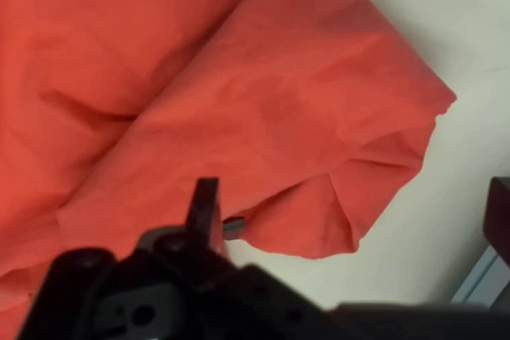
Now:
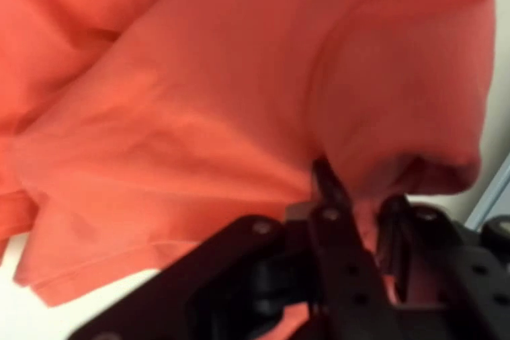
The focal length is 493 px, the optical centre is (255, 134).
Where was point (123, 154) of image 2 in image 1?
hidden
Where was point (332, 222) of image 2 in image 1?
on the gripper
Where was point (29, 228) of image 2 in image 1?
hidden
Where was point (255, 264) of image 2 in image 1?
on the gripper
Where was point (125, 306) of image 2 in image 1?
on the gripper
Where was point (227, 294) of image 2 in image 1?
on the gripper
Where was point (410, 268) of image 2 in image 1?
on the gripper
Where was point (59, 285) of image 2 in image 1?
out of view
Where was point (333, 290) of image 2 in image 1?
on the gripper
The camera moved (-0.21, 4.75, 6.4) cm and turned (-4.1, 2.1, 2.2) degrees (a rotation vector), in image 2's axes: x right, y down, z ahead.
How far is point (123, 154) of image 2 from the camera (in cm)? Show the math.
In image 1: hidden, so can't triangulate
Estimated depth ≈ 22.8 cm
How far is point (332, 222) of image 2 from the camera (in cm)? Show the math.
In image 1: it moves with the camera, so can't triangulate
Estimated depth ≈ 12.4 cm
